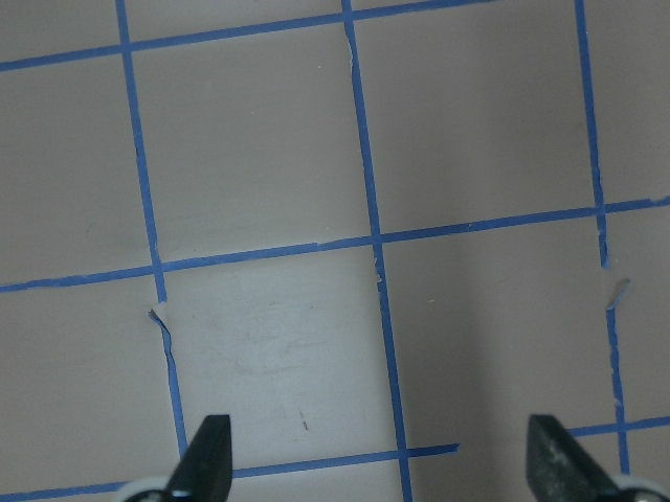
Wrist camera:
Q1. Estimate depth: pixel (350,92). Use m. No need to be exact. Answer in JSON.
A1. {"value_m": 0.52}

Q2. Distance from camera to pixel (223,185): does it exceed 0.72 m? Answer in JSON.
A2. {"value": false}

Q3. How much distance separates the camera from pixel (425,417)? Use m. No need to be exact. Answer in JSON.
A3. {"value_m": 0.53}

